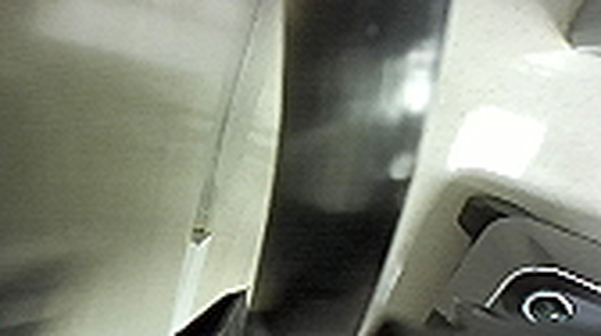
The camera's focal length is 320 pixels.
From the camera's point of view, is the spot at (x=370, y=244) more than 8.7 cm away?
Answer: yes
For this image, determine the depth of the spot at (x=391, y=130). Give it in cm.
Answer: 9.8 cm
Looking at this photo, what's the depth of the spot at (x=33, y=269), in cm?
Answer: 23.8 cm
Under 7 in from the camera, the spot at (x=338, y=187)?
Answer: yes
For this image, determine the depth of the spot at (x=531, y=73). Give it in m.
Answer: 0.619 m
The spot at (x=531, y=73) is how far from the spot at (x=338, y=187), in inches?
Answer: 27.4 in
